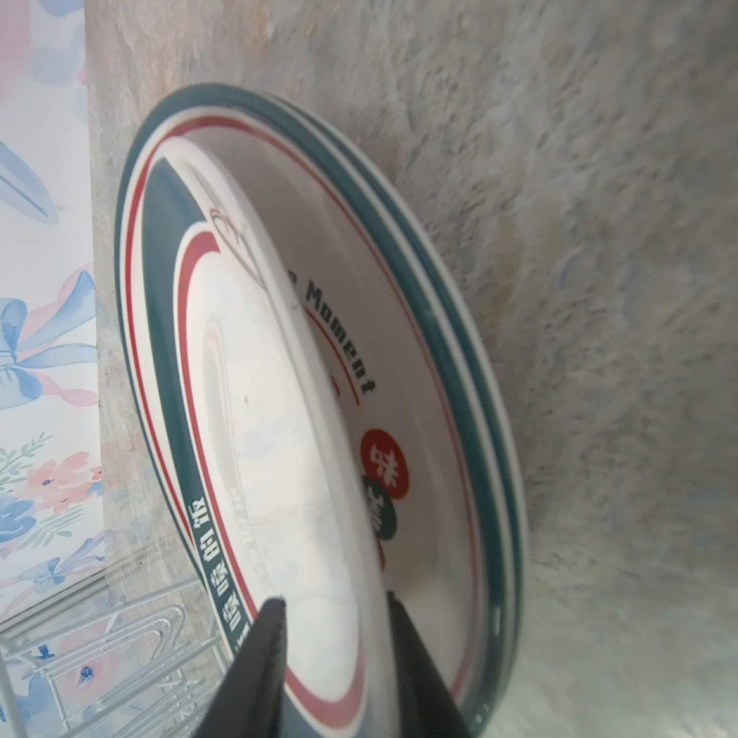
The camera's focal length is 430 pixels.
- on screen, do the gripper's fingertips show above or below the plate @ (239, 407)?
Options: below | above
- below
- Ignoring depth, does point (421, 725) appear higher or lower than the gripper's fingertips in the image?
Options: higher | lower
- lower
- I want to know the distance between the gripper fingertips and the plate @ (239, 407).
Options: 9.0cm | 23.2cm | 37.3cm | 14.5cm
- 9.0cm
